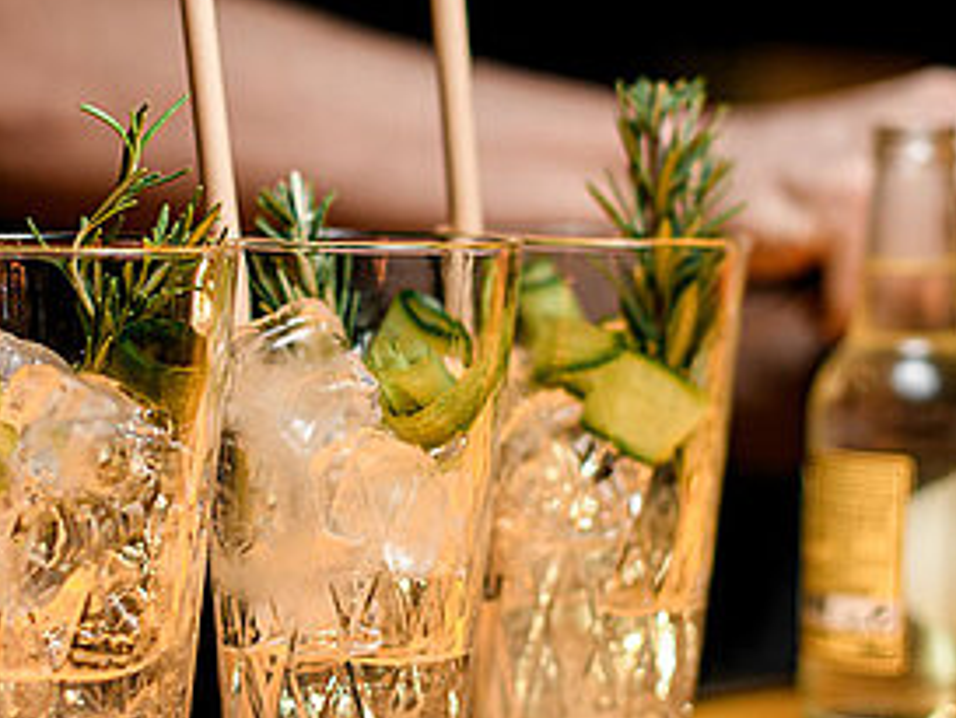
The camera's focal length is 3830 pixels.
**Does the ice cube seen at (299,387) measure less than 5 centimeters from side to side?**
Yes.

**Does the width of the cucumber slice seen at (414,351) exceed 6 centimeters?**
No.

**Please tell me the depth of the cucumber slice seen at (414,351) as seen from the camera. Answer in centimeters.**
Roughly 92.9 centimeters.

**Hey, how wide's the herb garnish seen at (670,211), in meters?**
Maybe 0.035 meters.

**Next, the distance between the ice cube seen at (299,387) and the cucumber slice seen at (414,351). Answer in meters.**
Around 0.030 meters.

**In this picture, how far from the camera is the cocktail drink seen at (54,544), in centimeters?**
I'd estimate 87.7 centimeters.

